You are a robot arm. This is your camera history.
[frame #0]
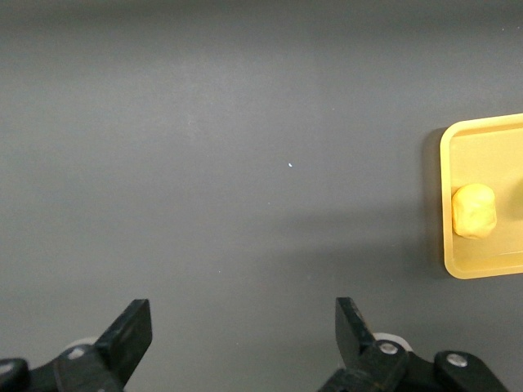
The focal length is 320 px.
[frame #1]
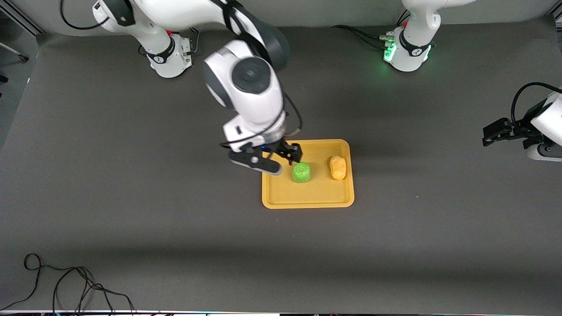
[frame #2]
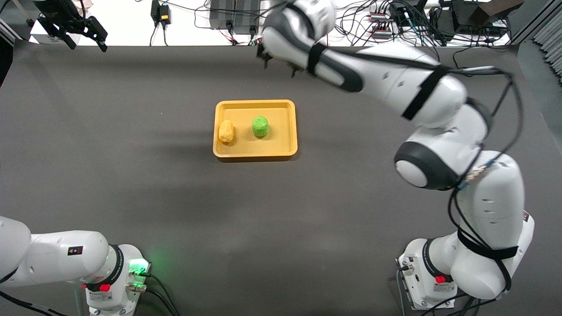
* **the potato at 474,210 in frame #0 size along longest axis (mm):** 87
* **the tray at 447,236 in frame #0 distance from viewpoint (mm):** 523
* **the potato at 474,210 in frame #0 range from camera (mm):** 493
